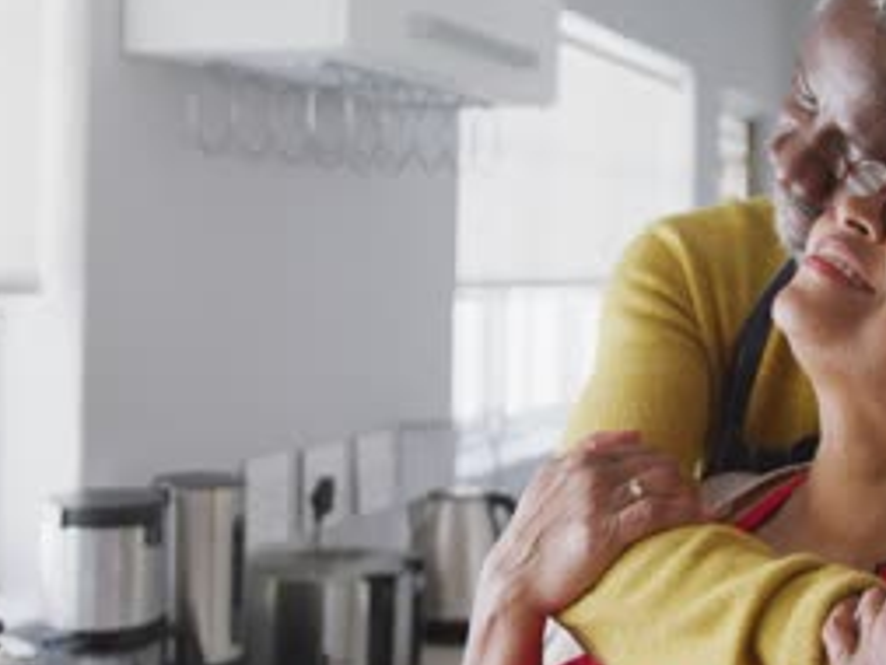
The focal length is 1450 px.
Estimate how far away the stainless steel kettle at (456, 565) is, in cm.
252.5
